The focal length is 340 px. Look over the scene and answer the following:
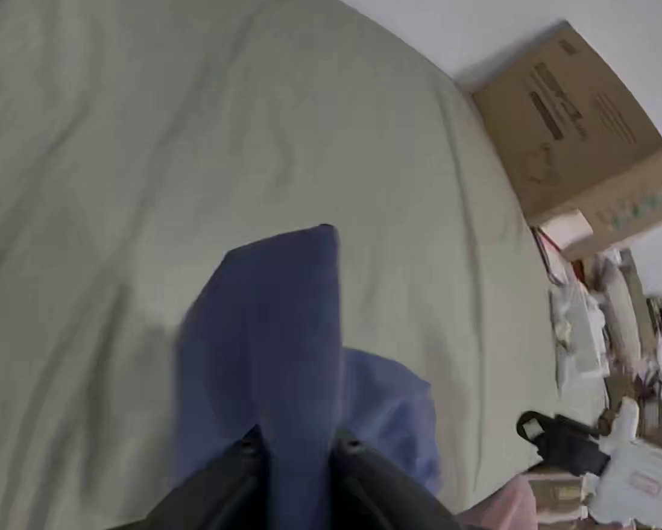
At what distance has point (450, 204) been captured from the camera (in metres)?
0.615

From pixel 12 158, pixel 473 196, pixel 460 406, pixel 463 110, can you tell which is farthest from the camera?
pixel 463 110

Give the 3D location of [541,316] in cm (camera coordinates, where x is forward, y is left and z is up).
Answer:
(73.7, -51.6, -11.7)

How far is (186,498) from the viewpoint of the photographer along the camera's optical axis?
0.063 m

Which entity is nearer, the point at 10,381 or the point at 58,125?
the point at 10,381

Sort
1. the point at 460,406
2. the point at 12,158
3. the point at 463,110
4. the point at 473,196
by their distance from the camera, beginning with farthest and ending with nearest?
the point at 463,110
the point at 473,196
the point at 460,406
the point at 12,158

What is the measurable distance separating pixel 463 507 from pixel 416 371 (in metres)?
0.204

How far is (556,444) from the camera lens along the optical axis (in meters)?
0.304

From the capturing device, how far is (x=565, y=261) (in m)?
1.101

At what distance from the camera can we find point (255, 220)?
1.094 feet

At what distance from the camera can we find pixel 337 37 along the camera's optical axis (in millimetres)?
667

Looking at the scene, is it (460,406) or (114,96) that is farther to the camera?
(460,406)

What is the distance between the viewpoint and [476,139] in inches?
36.94

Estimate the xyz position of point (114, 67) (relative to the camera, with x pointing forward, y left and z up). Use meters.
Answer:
(0.298, 0.238, 0.231)

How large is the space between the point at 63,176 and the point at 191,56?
252mm

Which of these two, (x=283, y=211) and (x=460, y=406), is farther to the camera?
(x=460, y=406)

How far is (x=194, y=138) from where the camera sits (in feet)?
1.073

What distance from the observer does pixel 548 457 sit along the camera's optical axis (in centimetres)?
30.4

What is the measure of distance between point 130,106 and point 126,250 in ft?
0.554

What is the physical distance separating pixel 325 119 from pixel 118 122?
29.5 centimetres

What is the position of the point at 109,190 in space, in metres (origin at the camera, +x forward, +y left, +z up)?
(0.251, 0.189, 0.068)

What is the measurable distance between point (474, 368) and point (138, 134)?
51.9 centimetres

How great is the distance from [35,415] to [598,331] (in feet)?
4.200
